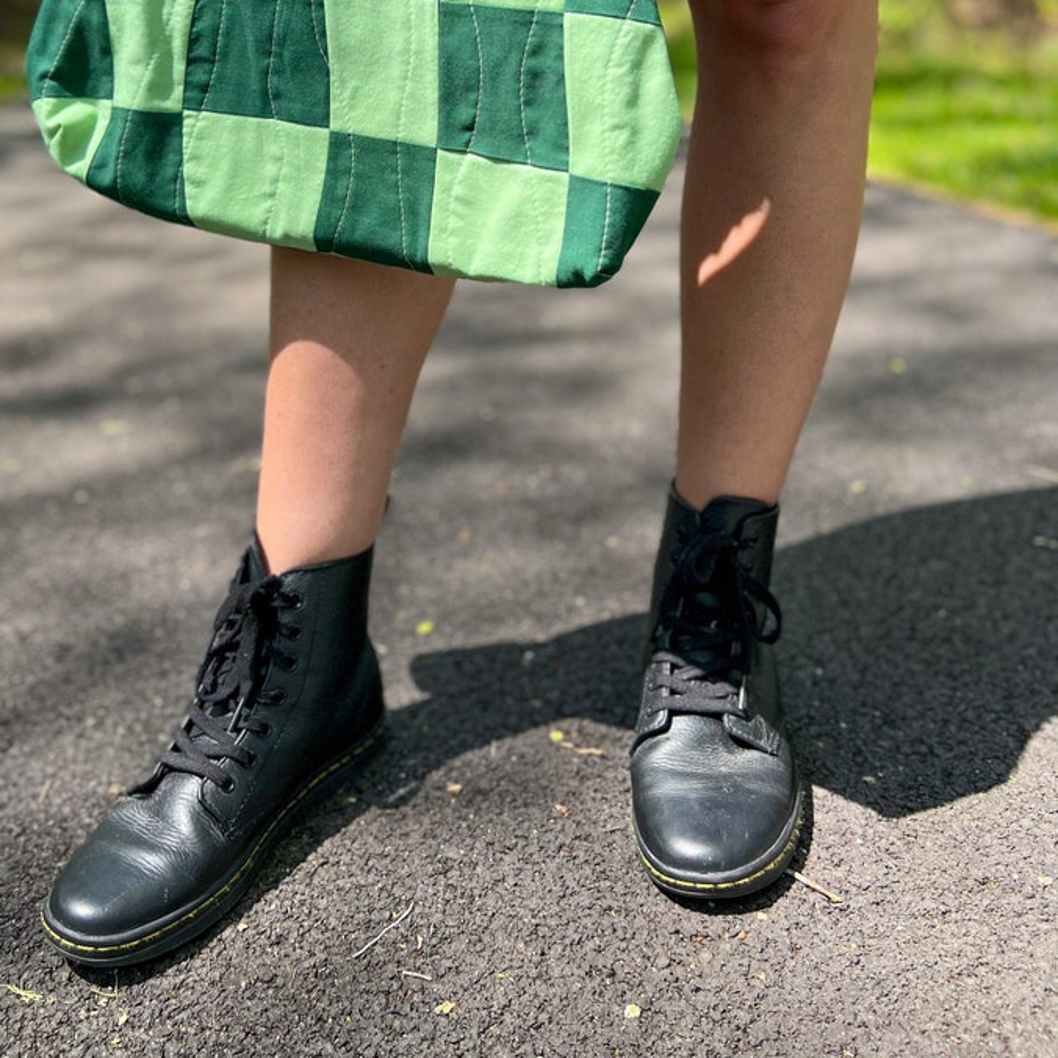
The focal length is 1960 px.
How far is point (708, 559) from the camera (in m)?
1.05
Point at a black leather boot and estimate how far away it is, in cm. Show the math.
Pixel: (232, 766)
Edges: (93, 964), (371, 550)
Apparent span = sqrt((371 - 93)^2 + (964 - 550)^2) = 499 px
Actual span ≈ 25.8 cm
Distance from the camera = focal length * actual span / apparent span = 1960 * 25.8 / 499 = 101.3 cm
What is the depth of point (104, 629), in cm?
128.4
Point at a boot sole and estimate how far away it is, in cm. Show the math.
Pixel: (230, 881)
Edges: (77, 964), (385, 736)
Apparent span = sqrt((385 - 77)^2 + (964 - 736)^2) = 383 px
Actual span ≈ 18.8 cm
Distance from the camera = focal length * actual span / apparent span = 1960 * 18.8 / 383 = 96.2 cm
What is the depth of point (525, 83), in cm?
93.1
